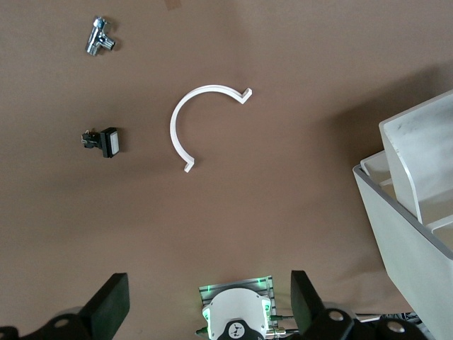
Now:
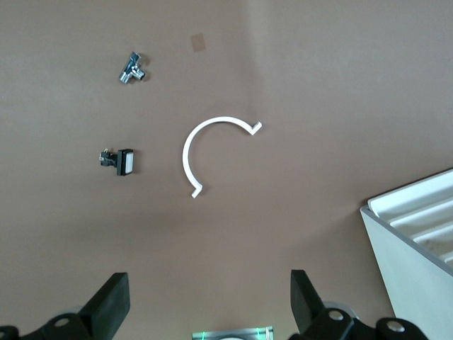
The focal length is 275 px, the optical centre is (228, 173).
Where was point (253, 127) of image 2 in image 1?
[242, 95]
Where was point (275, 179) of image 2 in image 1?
[269, 146]
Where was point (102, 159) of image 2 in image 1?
[84, 141]
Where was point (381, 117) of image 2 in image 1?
[380, 73]
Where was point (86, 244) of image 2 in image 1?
[85, 222]
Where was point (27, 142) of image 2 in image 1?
out of view
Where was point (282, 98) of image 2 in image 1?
[272, 59]
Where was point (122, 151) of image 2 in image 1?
[105, 133]
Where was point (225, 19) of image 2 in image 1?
out of view
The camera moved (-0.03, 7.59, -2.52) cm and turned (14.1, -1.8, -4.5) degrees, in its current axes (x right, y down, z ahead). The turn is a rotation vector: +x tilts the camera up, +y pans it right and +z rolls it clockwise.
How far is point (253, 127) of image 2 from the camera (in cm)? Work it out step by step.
Match in image 1: (242, 95)
Lens distortion: small
Corrected for the turn = (242, 95) rotated by (-14.1, 1.8, 4.5) degrees = (253, 166)
Disparity in y = 166 - 127 = 39 px
Pixels from centre = 166 - 173 = -7 px
Depth = (focal length * move down - pixels from centre * move ahead) / disparity = (275 * 7.59 - (-7) * (-2.52)) / 39 = (2087.25 - 17.64) / 39 = 2069.61 / 39 = 53.1 cm
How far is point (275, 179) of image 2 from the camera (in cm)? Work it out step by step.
Match in image 1: (269, 146)
Lens distortion: small
Corrected for the turn = (269, 146) rotated by (-14.1, 1.8, 4.5) degrees = (278, 218)
Disparity in y = 218 - 179 = 39 px
Pixels from centre = 218 - 173 = 45 px
Depth = (focal length * move down - pixels from centre * move ahead) / disparity = (275 * 7.59 - 45 * (-2.52)) / 39 = (2087.25 - (-113.4)) / 39 = 2200.65 / 39 = 56.4 cm
